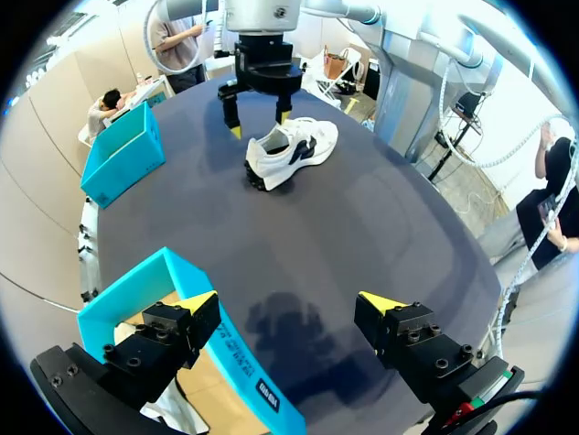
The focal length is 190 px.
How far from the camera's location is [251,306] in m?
0.329

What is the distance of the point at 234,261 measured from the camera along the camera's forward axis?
372 mm

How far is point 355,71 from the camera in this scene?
223.5 centimetres

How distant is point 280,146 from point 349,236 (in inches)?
10.89

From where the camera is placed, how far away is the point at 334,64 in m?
1.437

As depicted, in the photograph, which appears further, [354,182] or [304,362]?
[354,182]

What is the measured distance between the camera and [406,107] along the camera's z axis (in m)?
0.626

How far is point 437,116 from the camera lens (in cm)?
58.9

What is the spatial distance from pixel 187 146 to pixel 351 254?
0.598 m

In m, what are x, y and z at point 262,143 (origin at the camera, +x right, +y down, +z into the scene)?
(-0.062, -0.173, 0.426)

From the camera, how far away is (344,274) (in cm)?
35.8

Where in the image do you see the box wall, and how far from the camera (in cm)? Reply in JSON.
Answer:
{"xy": [238, 358], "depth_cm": 22.0}

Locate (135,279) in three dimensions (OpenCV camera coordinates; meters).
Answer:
(-0.248, 0.099, 0.227)

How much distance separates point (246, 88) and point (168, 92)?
2.287 metres

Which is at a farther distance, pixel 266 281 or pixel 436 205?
pixel 436 205

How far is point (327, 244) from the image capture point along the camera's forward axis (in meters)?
0.390

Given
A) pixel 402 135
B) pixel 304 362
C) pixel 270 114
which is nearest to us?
pixel 304 362

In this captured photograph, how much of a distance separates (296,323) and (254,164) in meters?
0.326
